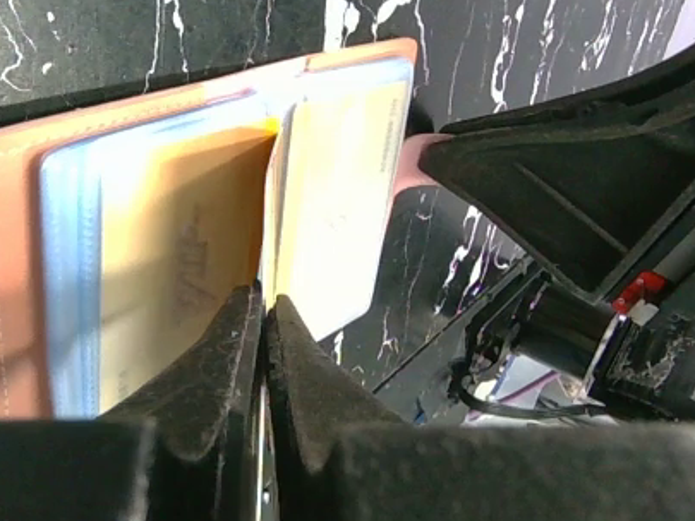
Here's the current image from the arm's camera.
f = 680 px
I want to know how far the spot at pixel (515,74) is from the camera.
32.4 cm
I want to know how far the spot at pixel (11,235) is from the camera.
11.8 cm
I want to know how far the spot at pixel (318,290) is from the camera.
22.2 cm
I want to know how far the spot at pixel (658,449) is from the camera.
3.5 cm
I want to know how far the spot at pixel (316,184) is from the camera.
19.6 cm
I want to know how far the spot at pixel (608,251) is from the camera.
23.9 cm
